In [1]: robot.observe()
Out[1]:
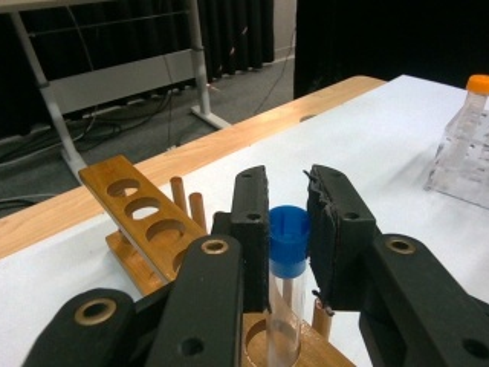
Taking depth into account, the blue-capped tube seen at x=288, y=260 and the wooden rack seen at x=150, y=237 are 12.6 cm apart.
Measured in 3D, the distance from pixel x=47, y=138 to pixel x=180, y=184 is 189.6 cm.
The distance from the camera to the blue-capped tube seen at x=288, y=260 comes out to 9.2 cm.
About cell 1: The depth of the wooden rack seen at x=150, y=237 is 19.8 cm.
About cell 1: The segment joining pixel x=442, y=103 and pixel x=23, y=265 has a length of 60.2 cm.
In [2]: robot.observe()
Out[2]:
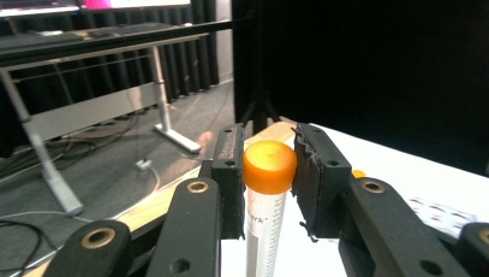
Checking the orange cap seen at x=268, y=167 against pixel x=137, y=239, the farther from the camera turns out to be the orange cap seen at x=268, y=167.
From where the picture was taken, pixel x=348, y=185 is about 7.4 cm away.
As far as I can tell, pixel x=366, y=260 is 6.4 cm from the camera.
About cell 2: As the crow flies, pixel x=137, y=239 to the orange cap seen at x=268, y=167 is 4.5 cm.
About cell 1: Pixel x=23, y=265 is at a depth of 29.3 cm.
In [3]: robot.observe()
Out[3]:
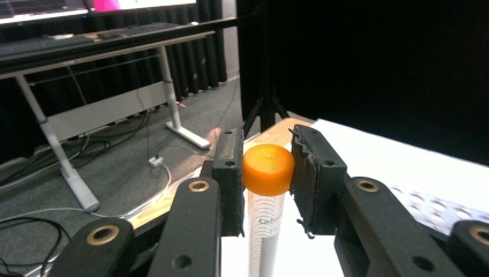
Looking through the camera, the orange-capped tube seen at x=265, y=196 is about 9.7 cm away.
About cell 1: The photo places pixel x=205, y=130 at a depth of 184.1 cm.
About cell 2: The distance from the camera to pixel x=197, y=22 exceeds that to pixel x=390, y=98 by 127.2 cm.
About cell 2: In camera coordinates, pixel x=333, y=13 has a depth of 111.6 cm.
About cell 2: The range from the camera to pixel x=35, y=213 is 127.6 cm.
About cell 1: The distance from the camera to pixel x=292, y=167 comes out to 39.9 cm.
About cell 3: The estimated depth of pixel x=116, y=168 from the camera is 156.6 cm.
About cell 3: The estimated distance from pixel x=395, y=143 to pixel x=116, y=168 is 153.3 cm.
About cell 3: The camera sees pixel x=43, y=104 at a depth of 155.8 cm.
